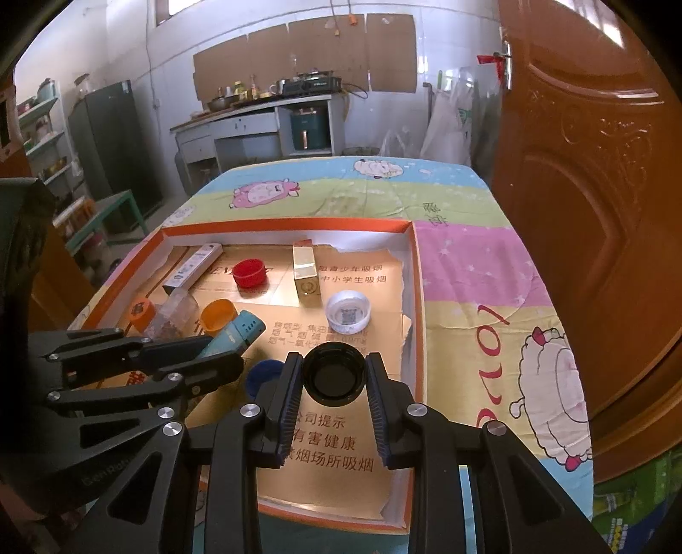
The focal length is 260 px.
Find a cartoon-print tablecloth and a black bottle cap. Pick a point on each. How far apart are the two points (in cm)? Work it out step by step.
Cartoon-print tablecloth: pixel (469, 272), depth ≈ 22.3 cm
Black bottle cap: pixel (334, 374), depth ≈ 11.8 cm
Difference in the image plane ≈ 13.6 cm
Depth difference = 22.3 − 11.8 = 10.5 cm
Total distance = √(difference in the image plane² + depth difference²) = √(13.6² + 10.5²) = 17.2 cm
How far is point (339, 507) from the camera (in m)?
0.10
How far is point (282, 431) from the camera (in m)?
0.07
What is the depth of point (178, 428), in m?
0.06
